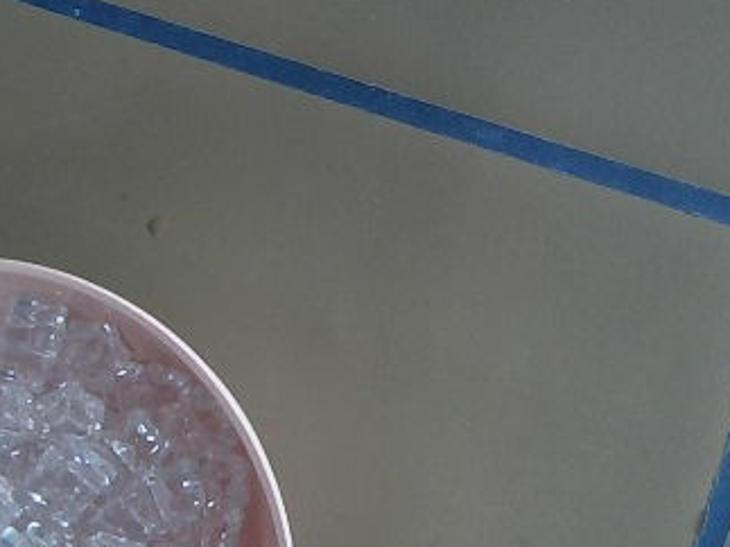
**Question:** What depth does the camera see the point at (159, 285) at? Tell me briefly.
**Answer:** 40.3 centimetres or so.

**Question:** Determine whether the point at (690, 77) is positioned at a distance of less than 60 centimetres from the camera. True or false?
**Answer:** true

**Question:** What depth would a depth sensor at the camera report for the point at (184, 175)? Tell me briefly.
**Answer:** The camera is 40.1 centimetres from the point at (184, 175).

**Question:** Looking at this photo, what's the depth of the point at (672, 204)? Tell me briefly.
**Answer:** Estimated at 38.9 centimetres.

